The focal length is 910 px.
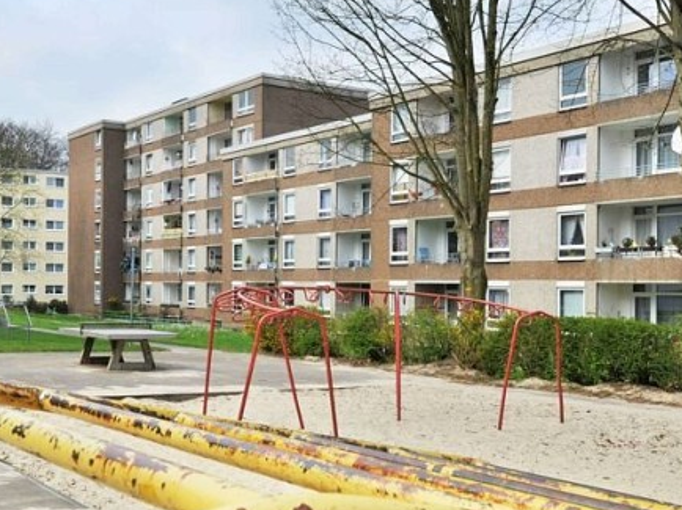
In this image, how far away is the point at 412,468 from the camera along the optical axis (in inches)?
55.6

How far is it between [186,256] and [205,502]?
189 ft

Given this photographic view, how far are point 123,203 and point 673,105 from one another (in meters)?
43.7

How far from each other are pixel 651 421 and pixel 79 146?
61.0 metres

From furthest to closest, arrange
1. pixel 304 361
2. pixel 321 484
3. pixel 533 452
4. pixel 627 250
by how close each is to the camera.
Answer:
pixel 627 250 > pixel 304 361 > pixel 533 452 > pixel 321 484

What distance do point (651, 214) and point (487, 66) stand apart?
591 inches

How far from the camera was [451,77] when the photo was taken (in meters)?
19.6

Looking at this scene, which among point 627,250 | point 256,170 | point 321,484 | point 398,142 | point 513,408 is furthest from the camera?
point 256,170

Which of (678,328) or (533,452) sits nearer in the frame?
(533,452)

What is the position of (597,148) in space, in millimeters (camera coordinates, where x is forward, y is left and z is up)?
(31535, -8613, 3572)

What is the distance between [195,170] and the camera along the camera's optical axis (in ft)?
188

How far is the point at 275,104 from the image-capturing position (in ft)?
173

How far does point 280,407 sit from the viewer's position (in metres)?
12.3

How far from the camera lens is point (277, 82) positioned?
172ft

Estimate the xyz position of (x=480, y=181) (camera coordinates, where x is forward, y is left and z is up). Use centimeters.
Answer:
(1900, -283, 150)

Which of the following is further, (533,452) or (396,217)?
(396,217)

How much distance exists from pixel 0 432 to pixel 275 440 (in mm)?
437

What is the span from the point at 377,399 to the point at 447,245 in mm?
25842

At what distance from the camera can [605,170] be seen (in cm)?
3161

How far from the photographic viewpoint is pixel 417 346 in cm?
1895

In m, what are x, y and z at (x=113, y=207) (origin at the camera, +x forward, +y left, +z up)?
(63.76, 16.07, 3.33)

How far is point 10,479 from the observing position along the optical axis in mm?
6673

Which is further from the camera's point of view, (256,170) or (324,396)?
(256,170)
